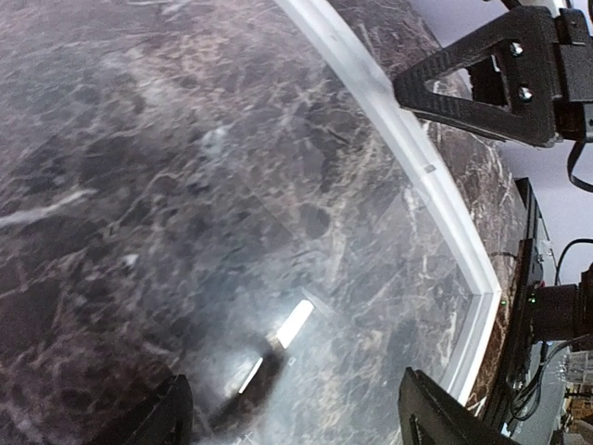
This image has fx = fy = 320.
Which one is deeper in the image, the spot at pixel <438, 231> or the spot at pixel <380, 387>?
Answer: the spot at pixel <438, 231>
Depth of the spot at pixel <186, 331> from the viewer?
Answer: 10.2 cm
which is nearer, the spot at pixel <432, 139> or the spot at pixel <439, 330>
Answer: the spot at pixel <439, 330>
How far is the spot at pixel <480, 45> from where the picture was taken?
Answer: 11.1 cm
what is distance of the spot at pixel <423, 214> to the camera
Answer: 19.1 cm
